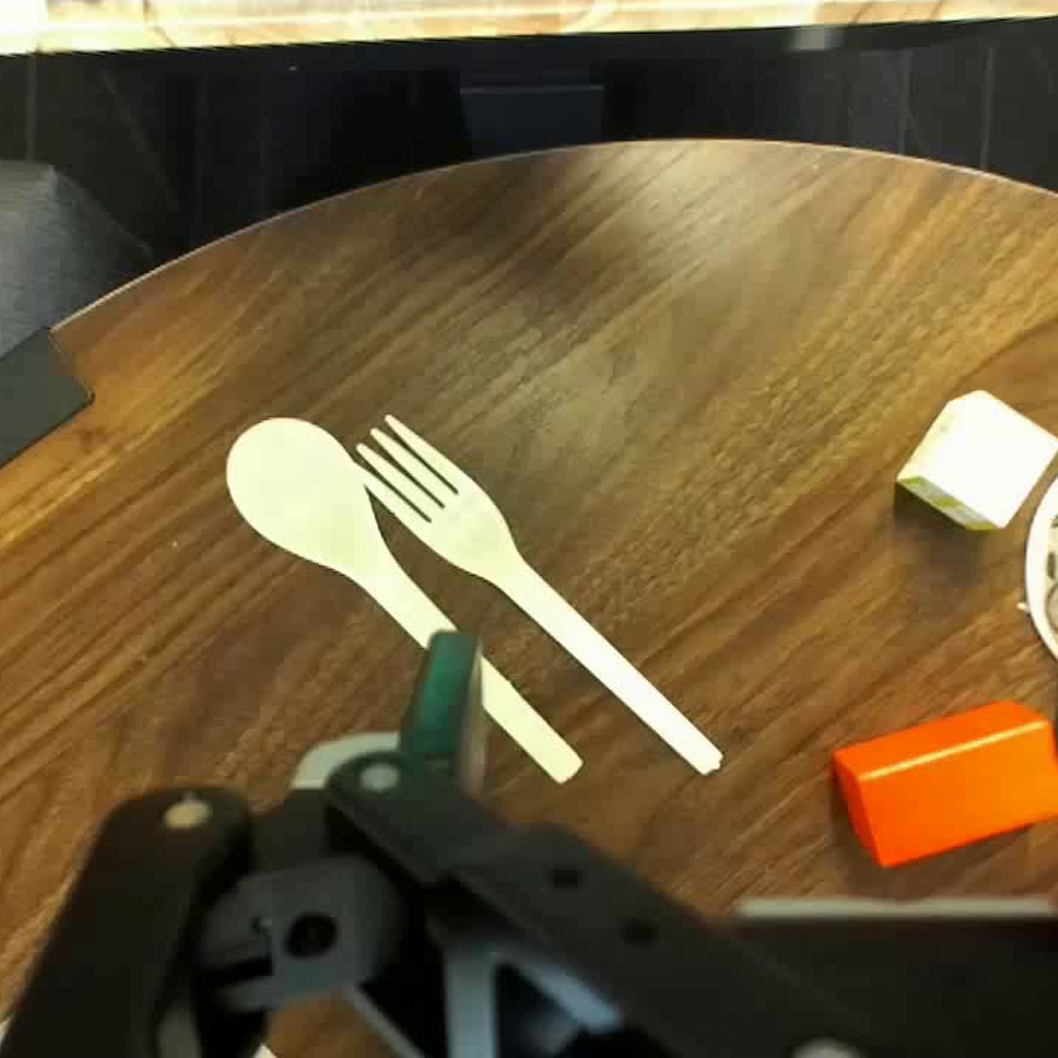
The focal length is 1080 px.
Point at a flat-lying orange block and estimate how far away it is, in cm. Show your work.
Position in the image: (954, 781)
Opposite edges: (935, 722), (970, 840)
Apparent size = √((970 - 935)² + (840 - 722)²) = 123 px
Physical size ≈ 3.6 cm
Depth = focal length × physical size / apparent size = 1080 × 3.6 / 123 = 31.6 cm
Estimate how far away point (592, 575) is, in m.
0.344
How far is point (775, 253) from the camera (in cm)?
33.7
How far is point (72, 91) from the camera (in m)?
1.109
